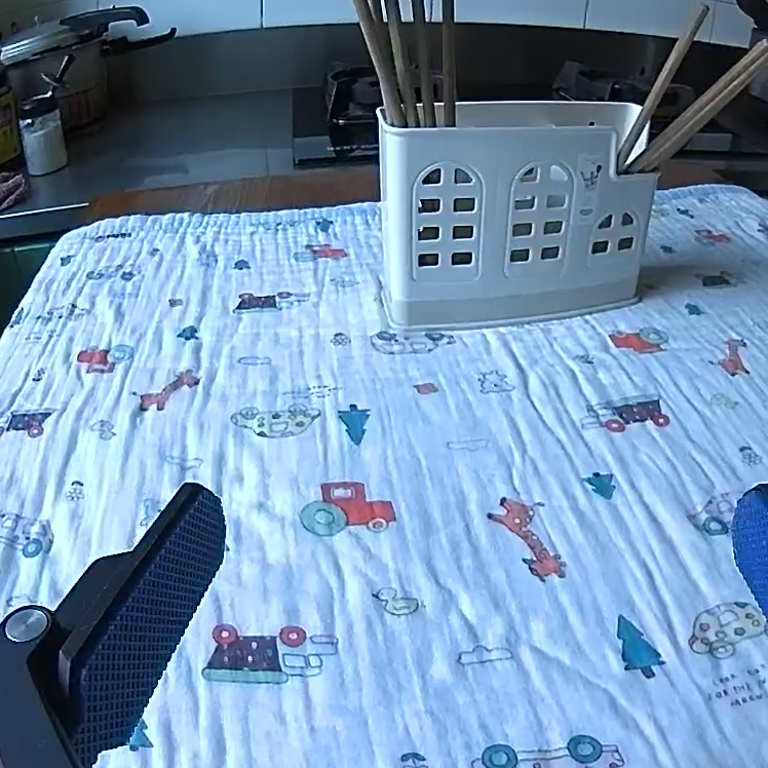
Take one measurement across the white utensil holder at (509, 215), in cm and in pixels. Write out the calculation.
Physical size ~ 15.5 cm
Edge pixels: (515, 102), (523, 321)
Size in pixels = sqrt((523 - 515)**2 + (321 - 102)**2) = 219 px
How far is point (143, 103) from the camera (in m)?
1.028
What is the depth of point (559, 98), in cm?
113.0
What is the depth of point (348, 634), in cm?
23.7
